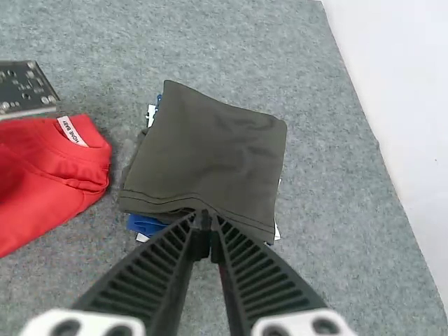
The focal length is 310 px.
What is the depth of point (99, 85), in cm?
37.6
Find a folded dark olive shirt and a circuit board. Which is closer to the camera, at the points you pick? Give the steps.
Folded dark olive shirt: pixel (209, 157), depth ≈ 34.4 cm
Circuit board: pixel (24, 85), depth ≈ 20.4 cm
Comparison: 20.4 < 34.4
Closer to the camera: circuit board
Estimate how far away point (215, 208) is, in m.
0.301
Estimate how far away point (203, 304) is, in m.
0.332
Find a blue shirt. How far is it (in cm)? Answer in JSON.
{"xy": [143, 224], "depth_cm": 30.2}
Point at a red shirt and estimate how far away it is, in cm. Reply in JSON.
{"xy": [43, 175], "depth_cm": 29.2}
